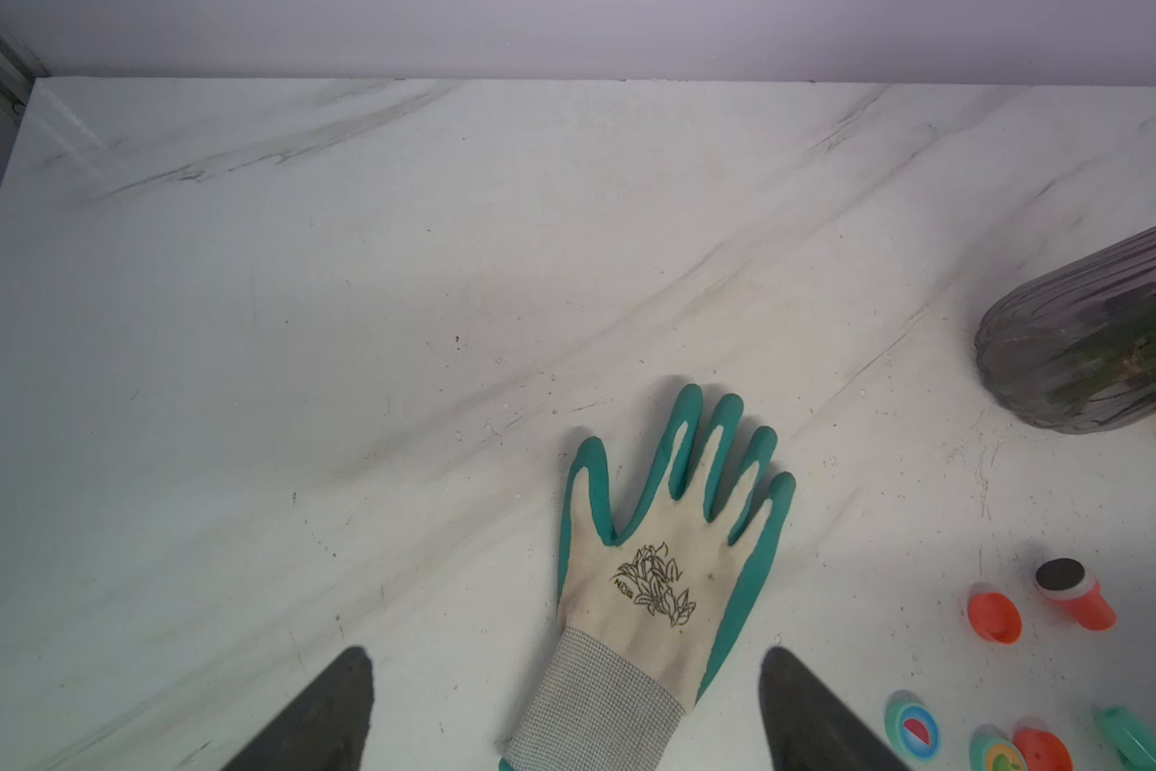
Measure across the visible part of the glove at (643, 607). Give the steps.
True size: about 10.1 cm
Edges: (559, 581), (737, 637)
Size in the image = sqrt((737 - 559)^2 + (637 - 581)^2) = 187 px
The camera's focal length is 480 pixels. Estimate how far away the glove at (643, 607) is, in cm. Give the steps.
Distance = focal length * true size / size in the image = 480 * 10.1 / 187 = 25.9 cm
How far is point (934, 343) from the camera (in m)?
0.35
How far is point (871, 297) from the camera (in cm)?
35.4
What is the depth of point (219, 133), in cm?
34.8
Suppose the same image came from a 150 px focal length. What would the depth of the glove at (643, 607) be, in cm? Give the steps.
Distance = focal length * true size / size in the image = 150 * 10.1 / 187 = 8.1 cm
